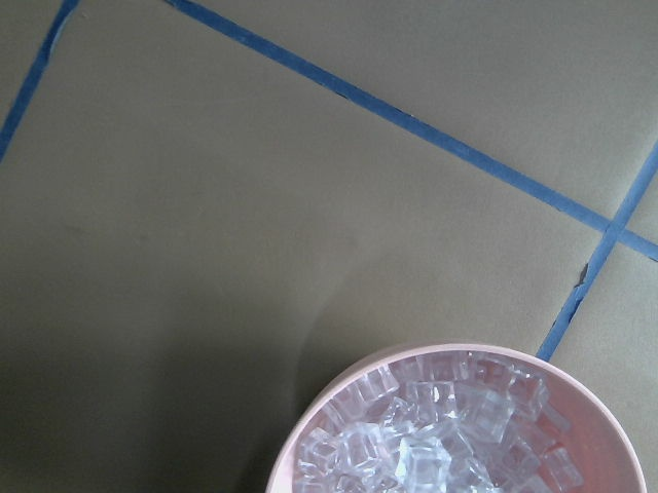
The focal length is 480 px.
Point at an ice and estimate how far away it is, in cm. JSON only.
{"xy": [560, 467], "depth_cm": 29.4}
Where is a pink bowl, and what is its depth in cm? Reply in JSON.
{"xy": [597, 442], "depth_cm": 26.4}
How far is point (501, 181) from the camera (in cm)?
33.0
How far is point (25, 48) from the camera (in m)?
0.322
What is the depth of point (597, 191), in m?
0.331
